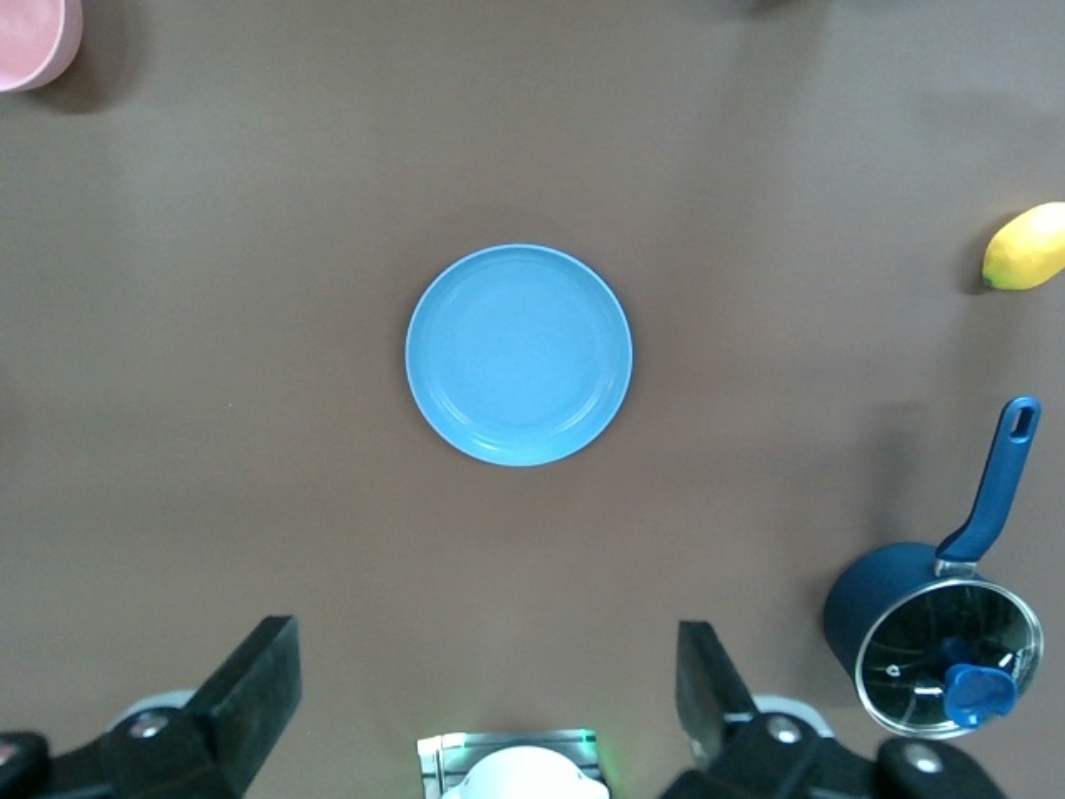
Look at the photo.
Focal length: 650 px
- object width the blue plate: 0.20 metres
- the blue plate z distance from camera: 0.59 metres
